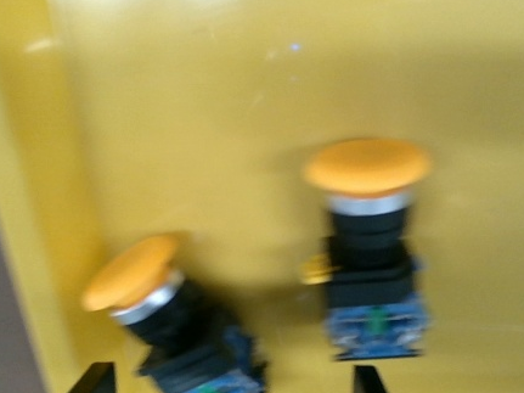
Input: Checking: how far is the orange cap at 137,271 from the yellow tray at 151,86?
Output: About 69 millimetres.
